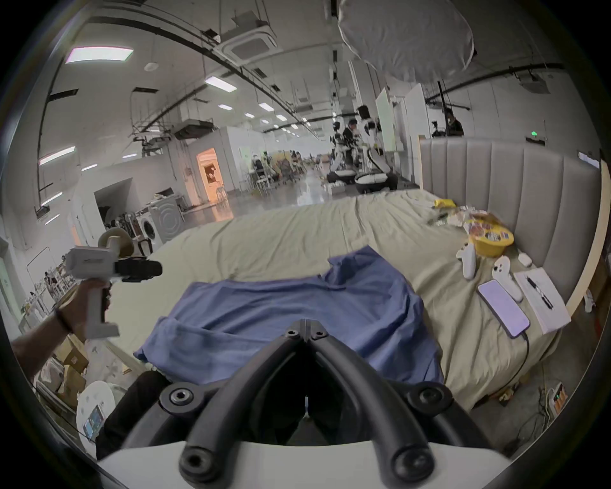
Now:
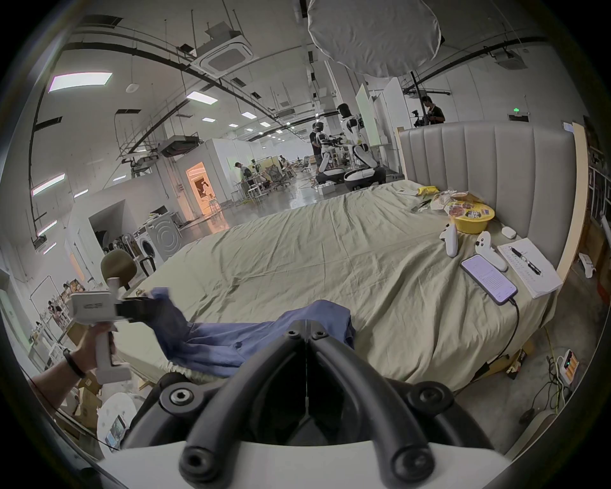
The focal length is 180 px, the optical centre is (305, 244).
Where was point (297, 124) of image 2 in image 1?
[313, 121]
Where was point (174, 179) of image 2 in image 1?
[184, 162]
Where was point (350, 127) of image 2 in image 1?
[368, 130]
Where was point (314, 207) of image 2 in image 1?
[323, 206]
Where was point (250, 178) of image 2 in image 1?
[260, 169]
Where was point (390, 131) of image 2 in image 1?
[407, 139]
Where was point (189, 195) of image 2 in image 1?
[197, 180]
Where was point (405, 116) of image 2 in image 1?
[424, 126]
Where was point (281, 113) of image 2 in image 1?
[298, 108]
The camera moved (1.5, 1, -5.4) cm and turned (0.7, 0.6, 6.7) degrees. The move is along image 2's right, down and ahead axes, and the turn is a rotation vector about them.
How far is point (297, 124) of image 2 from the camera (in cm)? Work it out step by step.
In image 1: (313, 121)
Lens distortion: too large to triangulate
Depth ≈ 639.6 cm
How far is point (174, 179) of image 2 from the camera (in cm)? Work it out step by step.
In image 1: (184, 162)
Lens distortion: too large to triangulate
Depth ≈ 618.7 cm
